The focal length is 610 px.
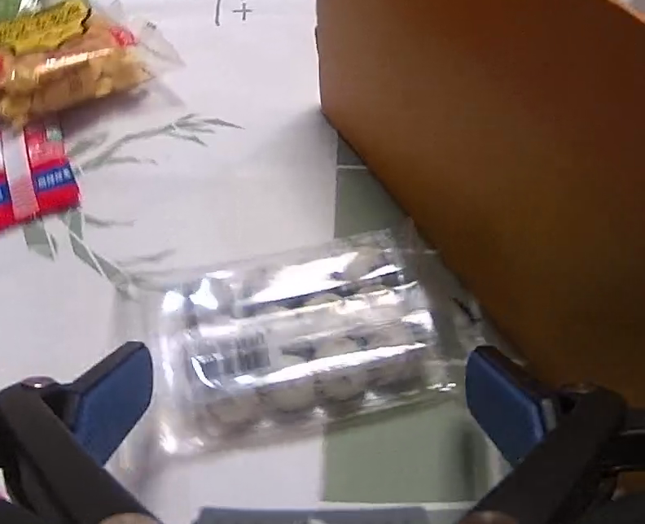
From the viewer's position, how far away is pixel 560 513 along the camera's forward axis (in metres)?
0.066

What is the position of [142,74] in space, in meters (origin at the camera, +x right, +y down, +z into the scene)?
(-0.089, -0.091, 0.280)

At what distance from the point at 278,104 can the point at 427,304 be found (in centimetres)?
13.4

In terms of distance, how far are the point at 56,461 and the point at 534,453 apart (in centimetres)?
6.3

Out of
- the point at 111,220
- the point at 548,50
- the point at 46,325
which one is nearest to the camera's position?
the point at 548,50

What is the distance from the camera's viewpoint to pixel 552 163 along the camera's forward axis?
142 millimetres

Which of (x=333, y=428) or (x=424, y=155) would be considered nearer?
(x=333, y=428)

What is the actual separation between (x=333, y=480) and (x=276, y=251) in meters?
0.088

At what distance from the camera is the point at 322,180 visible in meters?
0.245

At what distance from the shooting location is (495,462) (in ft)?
0.536

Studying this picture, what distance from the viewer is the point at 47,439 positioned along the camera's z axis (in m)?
0.075

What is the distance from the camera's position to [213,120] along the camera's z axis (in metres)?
0.273

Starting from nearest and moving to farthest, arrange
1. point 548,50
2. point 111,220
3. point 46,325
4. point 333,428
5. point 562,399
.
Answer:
point 562,399, point 548,50, point 333,428, point 46,325, point 111,220

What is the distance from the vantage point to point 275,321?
19.0 cm

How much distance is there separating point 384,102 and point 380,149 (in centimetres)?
2.3

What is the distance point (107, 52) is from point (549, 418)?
244mm

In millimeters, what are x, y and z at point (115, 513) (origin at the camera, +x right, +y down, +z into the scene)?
(-23, 28, 61)

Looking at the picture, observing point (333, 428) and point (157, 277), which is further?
point (157, 277)

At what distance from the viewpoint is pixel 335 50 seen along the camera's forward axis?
0.237 m

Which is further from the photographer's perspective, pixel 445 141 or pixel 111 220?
pixel 111 220

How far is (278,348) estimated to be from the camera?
0.603 feet

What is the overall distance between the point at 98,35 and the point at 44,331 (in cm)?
15.1

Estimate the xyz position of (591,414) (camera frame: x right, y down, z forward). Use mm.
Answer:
(42, 25, 87)
